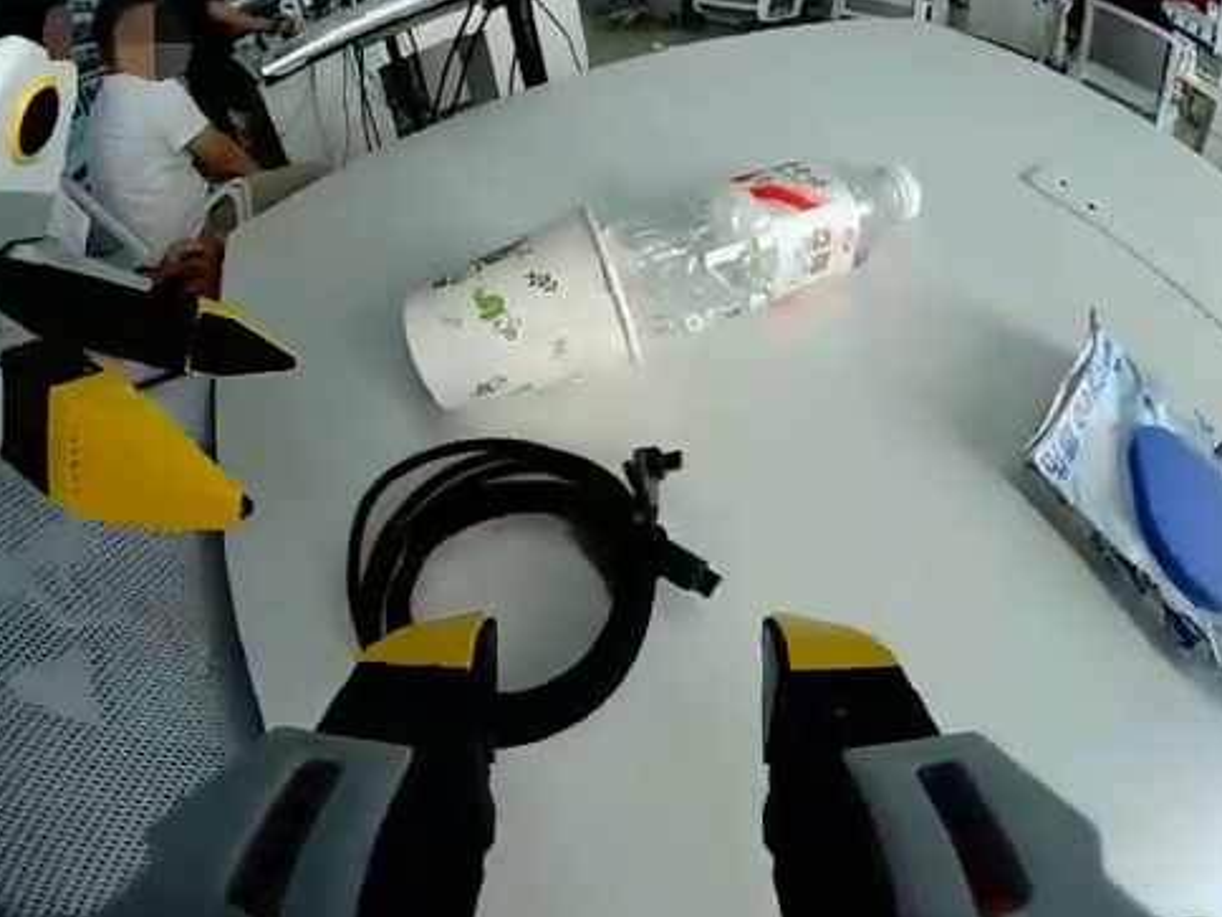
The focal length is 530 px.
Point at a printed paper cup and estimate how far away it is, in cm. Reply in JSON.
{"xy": [533, 317], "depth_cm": 18.8}
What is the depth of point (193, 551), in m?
0.185
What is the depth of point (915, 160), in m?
0.336
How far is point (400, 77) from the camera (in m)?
1.385
